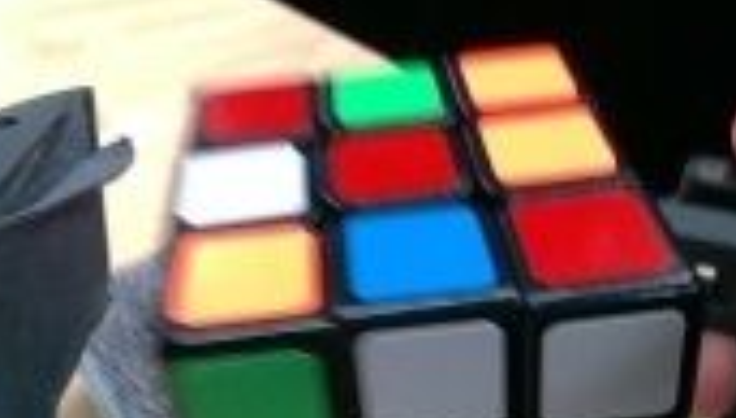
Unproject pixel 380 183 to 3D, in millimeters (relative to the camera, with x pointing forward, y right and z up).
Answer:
(114, 2, 3)

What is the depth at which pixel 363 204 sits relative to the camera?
11.1cm

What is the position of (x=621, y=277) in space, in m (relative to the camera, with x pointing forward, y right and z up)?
(0.094, 0.025, -0.007)

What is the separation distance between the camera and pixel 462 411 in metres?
0.104

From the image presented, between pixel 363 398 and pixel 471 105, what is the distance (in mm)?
36

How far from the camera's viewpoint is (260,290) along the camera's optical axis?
102 millimetres

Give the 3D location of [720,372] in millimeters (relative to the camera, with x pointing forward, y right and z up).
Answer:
(178, 66, -30)

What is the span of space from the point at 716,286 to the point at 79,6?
431 mm

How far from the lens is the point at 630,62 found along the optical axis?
1.184 metres

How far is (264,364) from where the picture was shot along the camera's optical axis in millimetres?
100

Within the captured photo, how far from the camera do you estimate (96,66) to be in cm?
46.2

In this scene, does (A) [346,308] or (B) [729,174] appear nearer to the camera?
(A) [346,308]

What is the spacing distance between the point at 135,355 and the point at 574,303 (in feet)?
0.599

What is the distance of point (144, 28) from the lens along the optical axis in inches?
20.29

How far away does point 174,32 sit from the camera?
524mm

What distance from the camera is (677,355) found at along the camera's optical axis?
4.04 inches

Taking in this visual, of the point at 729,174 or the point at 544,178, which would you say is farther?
the point at 729,174

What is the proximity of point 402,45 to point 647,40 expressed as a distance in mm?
347

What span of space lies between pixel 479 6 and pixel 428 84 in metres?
1.164

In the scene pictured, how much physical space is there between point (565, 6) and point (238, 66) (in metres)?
0.783

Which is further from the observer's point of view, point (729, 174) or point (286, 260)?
point (729, 174)
